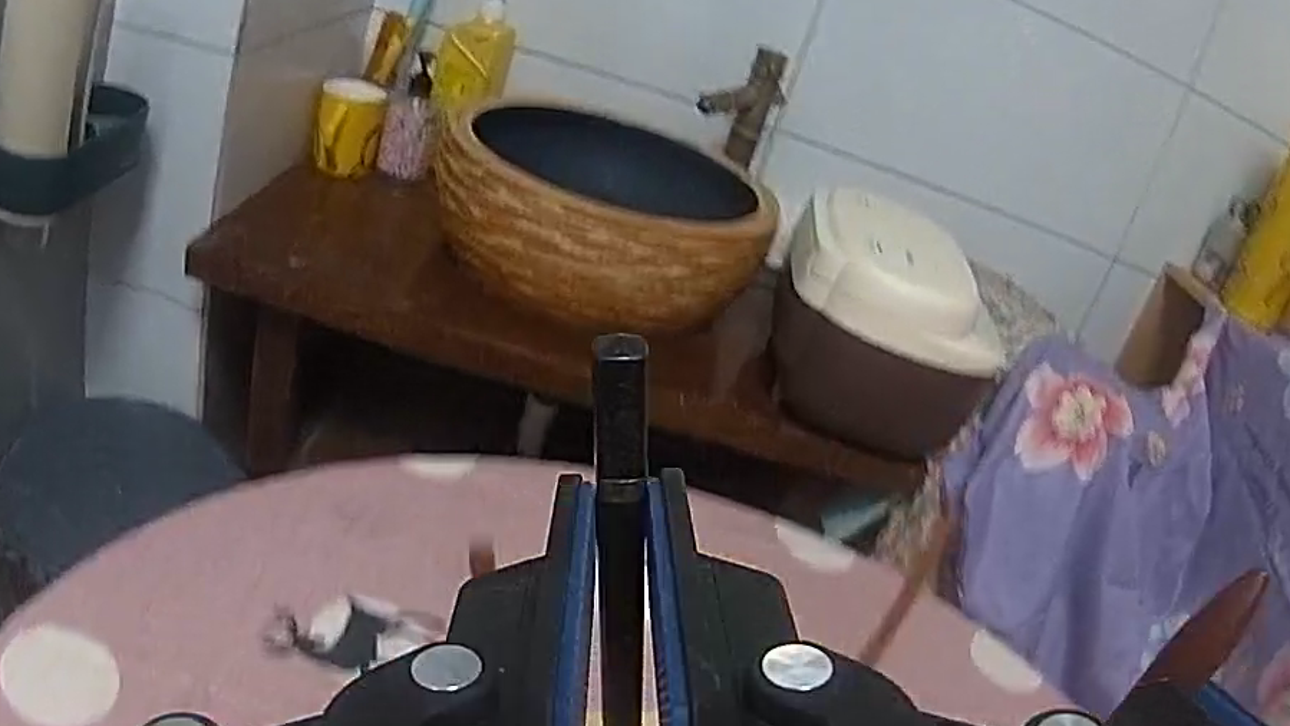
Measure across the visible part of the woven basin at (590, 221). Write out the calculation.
True size ≈ 34.9 cm
Opposite edges: (436, 165), (752, 277)
Size in pixels = √((752 − 436)² + (277 − 165)²) = 335 px
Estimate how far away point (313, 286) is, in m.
0.833
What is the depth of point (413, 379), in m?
1.141
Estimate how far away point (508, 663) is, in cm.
8.1
